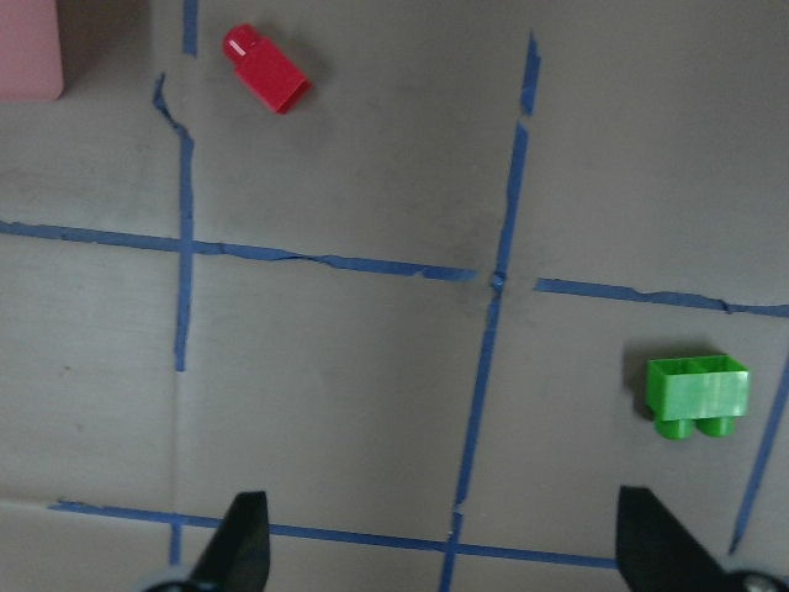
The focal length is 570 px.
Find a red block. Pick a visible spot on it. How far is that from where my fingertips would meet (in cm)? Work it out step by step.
Where the fingertips would meet: at (439, 502), depth: about 16.0 cm
Red block: at (264, 68), depth: about 37.1 cm
Ahead = object depth - fingertip depth = 37.1 - 16.0 = 21.1 cm
Right of the fingertips: about -9.8 cm
Down from the fingertips: about -20.5 cm
Total distance = sqrt(ahead^2 + right^2 + down^2) = sqrt(21.1^2 + (-9.8)^2 + (-20.5)^2) = 31.0 cm
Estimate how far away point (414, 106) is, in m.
0.41
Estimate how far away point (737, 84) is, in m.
0.40
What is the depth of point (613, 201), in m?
0.42
